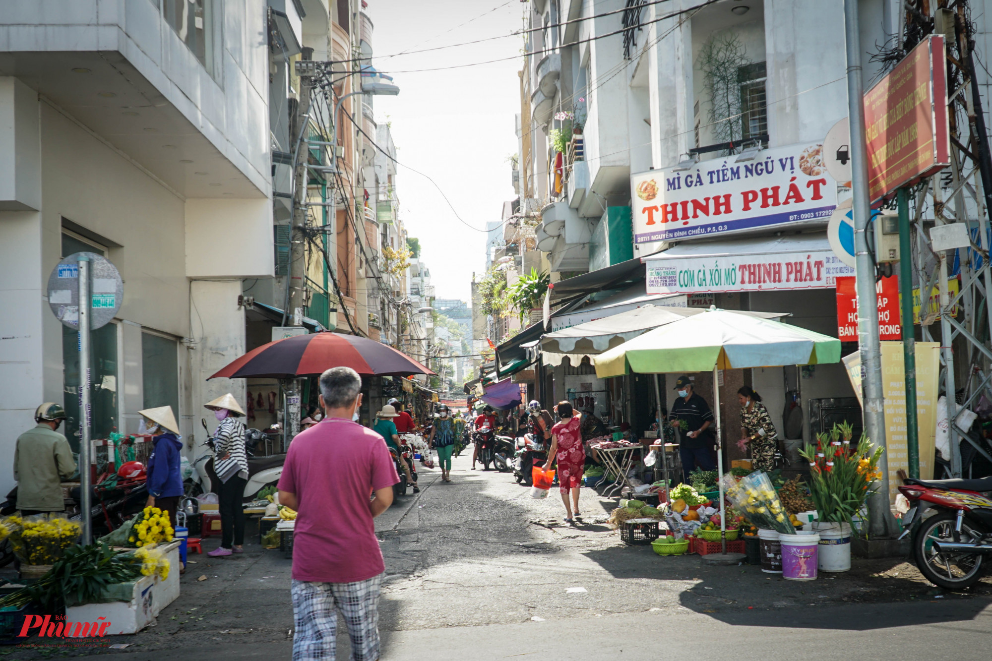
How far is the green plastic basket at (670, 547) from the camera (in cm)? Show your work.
Edge pixels: (651, 544), (688, 545)
Physical size ≈ 38.4 cm
Size in the image = sqrt((688 - 651)^2 + (545 - 544)^2) = 37 px
Focal length ≈ 810 px
Distance = focal length * physical size / size in the image = 810 * 38.4 / 37 = 840.6 cm
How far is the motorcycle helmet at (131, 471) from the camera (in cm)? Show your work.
Edge pixels: (117, 470), (146, 470)
Physical size ≈ 34.7 cm
Size in the image = 146 - 117 = 29 px
Distance = focal length * physical size / size in the image = 810 * 34.7 / 29 = 969.2 cm
